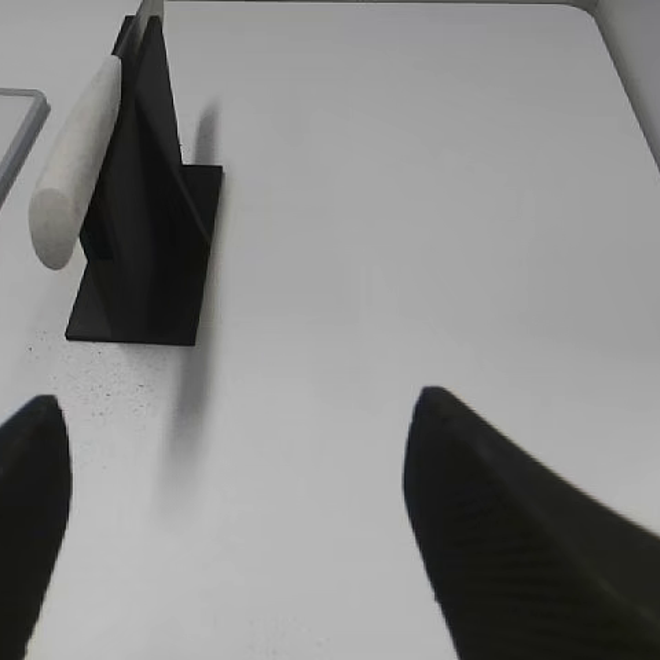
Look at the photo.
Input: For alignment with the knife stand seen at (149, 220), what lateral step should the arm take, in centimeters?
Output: Left by 4.8 cm.
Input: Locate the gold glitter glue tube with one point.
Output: Gold glitter glue tube not visible.
